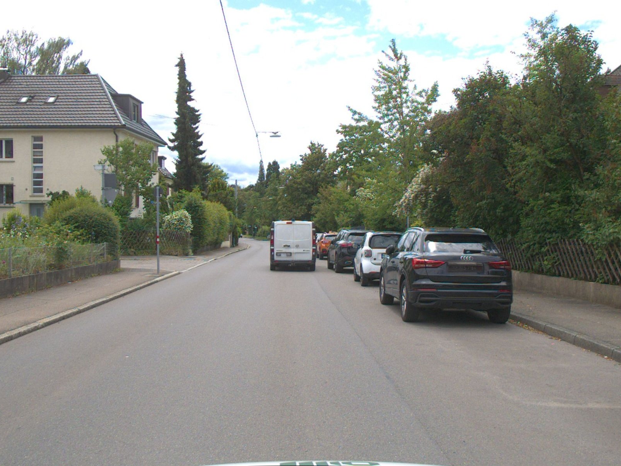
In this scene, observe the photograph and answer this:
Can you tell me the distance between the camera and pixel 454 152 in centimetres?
1922

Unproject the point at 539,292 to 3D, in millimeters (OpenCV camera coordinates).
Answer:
(5093, 1274, 14091)

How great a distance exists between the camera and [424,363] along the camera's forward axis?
729 centimetres

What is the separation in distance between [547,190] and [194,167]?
43669mm

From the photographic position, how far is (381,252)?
58.6 ft

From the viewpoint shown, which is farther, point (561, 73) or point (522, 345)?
point (561, 73)

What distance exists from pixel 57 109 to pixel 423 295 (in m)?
35.2

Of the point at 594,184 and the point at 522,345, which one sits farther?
the point at 594,184

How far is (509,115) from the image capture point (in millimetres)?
13817

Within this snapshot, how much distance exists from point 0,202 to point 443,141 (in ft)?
101

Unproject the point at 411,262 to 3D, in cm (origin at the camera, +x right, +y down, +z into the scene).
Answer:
(171, 47, 1060)

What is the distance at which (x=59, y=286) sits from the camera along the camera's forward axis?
1584 centimetres

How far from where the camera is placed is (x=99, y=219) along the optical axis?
21.7 m

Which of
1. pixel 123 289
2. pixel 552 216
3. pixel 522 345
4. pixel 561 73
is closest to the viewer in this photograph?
pixel 522 345

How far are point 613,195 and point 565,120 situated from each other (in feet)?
6.39

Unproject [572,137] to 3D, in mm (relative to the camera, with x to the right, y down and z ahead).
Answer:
(5808, -2009, 14011)

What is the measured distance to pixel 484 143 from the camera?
51.0 feet

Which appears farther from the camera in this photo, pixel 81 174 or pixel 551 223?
pixel 81 174

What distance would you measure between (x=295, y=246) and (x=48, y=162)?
71.0 feet

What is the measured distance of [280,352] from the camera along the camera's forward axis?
774 centimetres

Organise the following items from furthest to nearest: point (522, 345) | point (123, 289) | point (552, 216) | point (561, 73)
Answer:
point (123, 289)
point (552, 216)
point (561, 73)
point (522, 345)

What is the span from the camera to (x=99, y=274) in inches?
778

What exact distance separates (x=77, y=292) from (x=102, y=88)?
29799 mm
